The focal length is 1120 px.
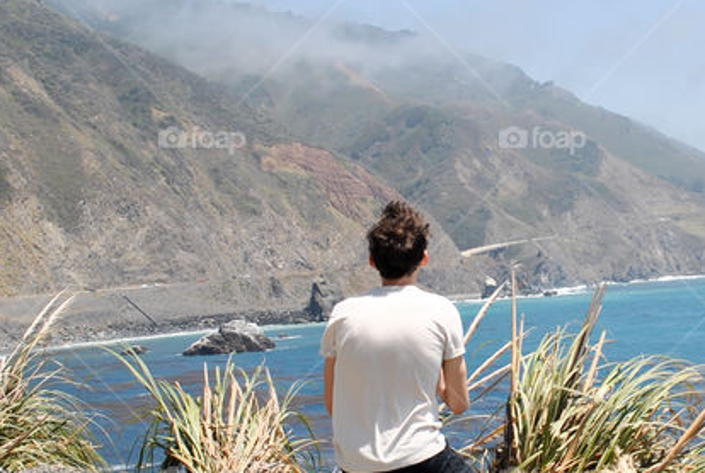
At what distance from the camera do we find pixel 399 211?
4.95 metres

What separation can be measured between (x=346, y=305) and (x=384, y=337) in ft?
0.90

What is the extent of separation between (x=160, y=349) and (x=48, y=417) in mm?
69958

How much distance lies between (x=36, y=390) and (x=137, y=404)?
27.0 metres

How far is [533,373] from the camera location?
6158 mm

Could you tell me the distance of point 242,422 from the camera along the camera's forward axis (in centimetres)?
823

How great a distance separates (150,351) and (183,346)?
368 centimetres

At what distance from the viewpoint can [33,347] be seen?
384 inches

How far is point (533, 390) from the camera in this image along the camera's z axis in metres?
6.04

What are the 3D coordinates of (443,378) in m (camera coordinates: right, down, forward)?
(0.40, 0.61, 4.88)

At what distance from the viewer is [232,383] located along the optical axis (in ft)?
28.2

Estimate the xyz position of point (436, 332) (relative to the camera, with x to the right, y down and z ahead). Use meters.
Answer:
(0.36, 0.41, 4.77)

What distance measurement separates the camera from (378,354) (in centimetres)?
478

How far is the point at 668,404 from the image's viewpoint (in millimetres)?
6124

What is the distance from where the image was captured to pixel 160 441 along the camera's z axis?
27.3 feet

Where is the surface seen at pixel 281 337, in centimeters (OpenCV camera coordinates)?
(-482, 716, 8170)
